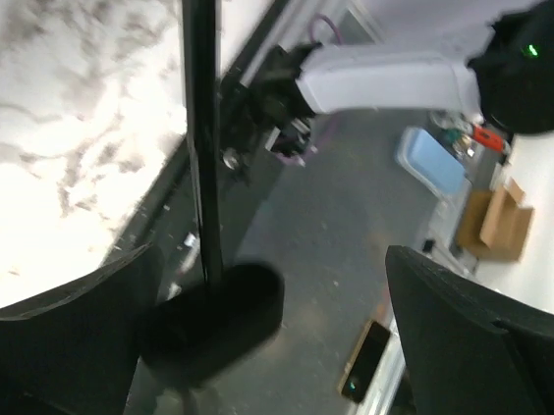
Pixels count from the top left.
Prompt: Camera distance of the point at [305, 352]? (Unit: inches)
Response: Around 25.0 inches.

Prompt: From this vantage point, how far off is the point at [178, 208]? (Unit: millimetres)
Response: Around 513 millimetres.

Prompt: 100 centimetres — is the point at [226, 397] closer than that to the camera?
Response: Yes.

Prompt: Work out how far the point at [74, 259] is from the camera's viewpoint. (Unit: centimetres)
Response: Around 44.5 centimetres.

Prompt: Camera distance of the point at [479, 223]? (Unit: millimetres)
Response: Around 2174 millimetres.

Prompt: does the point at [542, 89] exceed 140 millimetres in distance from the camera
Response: Yes.

